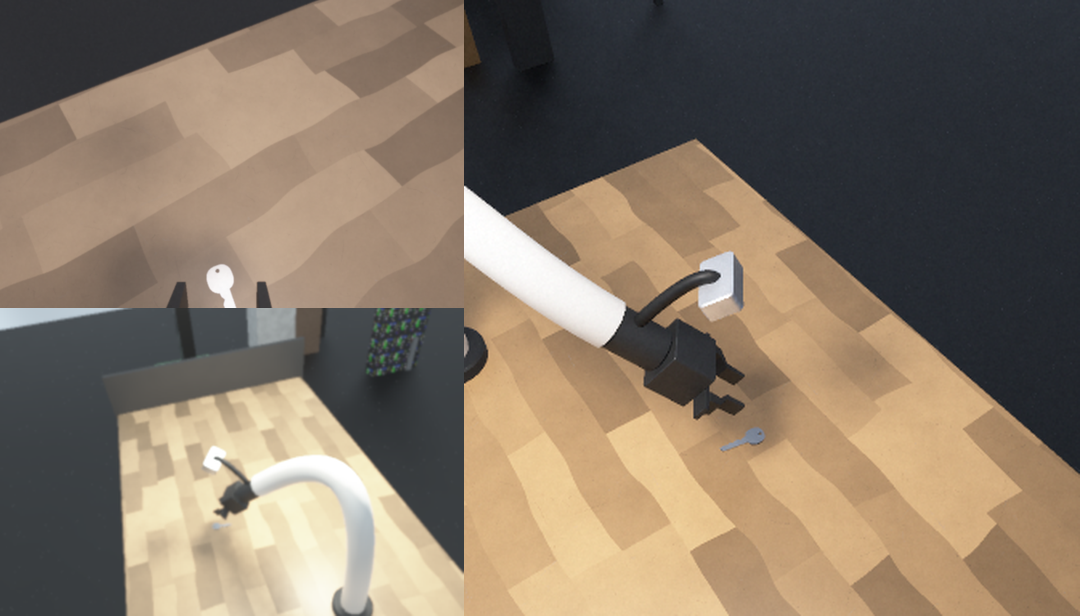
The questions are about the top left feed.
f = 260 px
Operator: How far in front of the end effector tip, along its axis, is the key?
Robot: 0.060 m.
